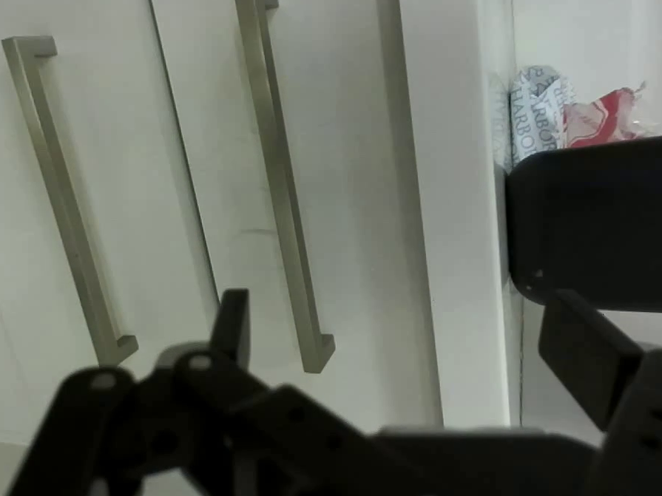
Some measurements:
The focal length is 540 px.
the spot at [400, 463] to the long metal handle located at [281, 172] dist	26 centimetres
the spot at [282, 220] z-depth	33 centimetres
range to the spot at [400, 463]	8 centimetres
camera depth of the long metal handle located at [281, 172]	32 centimetres
true distance the spot at [490, 250] to the spot at [282, 220]	12 centimetres
